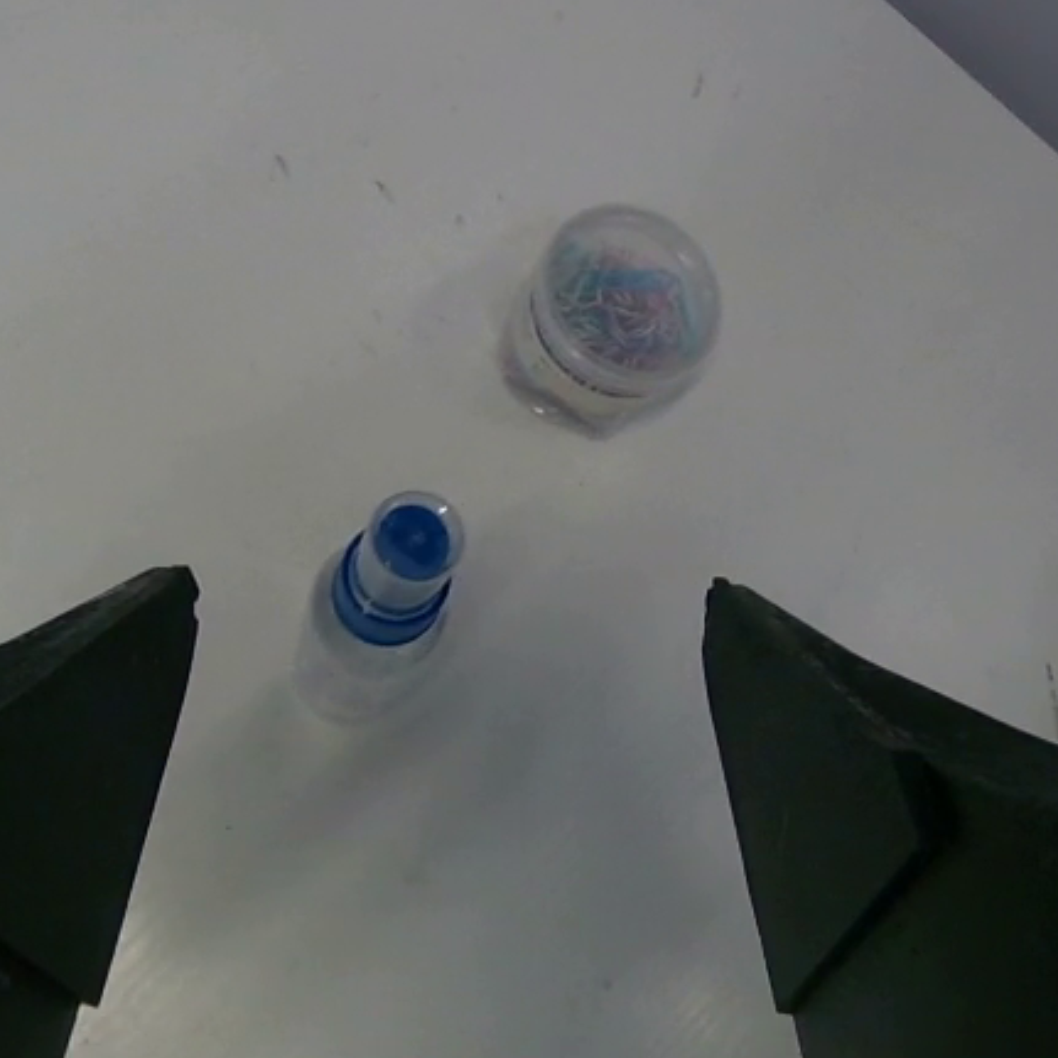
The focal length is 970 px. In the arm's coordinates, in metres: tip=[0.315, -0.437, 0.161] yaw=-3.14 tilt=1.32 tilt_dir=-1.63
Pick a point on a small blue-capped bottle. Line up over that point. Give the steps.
Small blue-capped bottle: pixel (379, 597)
Where the gripper would land: (346, 754)
Error right in the image ≈ -0.007 m, ignoring height (the point only appears right of the landing spot because of the viewpoint)
Error up in the image ≈ 0.009 m
Image right, in the arm's axes = (cos(yaw), sin(yaw)) = (cos(-3.14), sin(-3.14)) = (-1.000, -0.002)
Image up, in the arm's axes = (-sin(yaw), cos(yaw)) = (0.002, -1.000)
Move = error right × image right + error up × image up = -0.007 × (-1.000, -0.002) + 0.009 × (0.002, -1.000) = (0.007, -0.009) m
Goal = tip + move = (0.315, -0.437) + (0.007, -0.009) = (0.322, -0.446) m
Distance to move = √(0.007² + (-0.009)²) = 0.011 m
Lined up before moving (within 0.02 m)? 0.011 < 0.02, so yes
